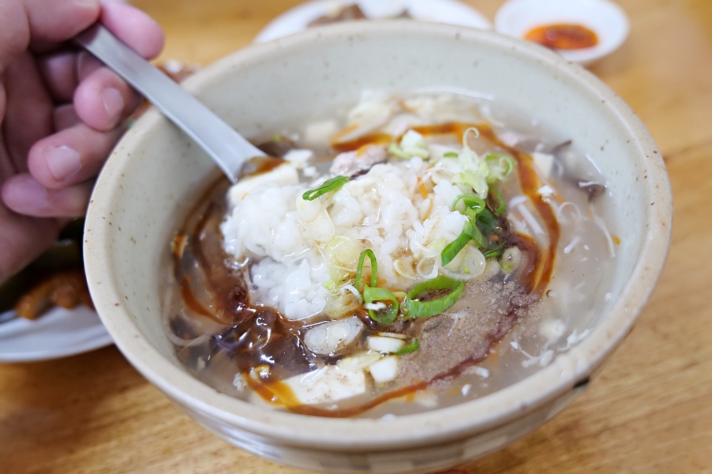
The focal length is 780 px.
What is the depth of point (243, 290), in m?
0.227
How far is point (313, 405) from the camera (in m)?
0.195
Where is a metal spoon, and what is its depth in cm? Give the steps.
Pixel: (171, 100)
Opposite edges: (85, 30), (244, 161)
Size in pixels = √((244 − 85)² + (161 − 30)²) = 206 px
Real size ≈ 6.5 cm
Distance from the camera = focal length × real size ÷ size in pixels = 780 × 6.5 ÷ 206 = 24.6 cm
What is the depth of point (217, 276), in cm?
23.3
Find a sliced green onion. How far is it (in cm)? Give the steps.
Pixel: (434, 304)
Opposite edges: (406, 309), (464, 283)
Size in pixels = √((464 − 406)² + (309 − 283)²) = 64 px
Real size ≈ 1.7 cm
Distance from the camera = focal length × real size ÷ size in pixels = 780 × 1.7 ÷ 64 = 20.7 cm
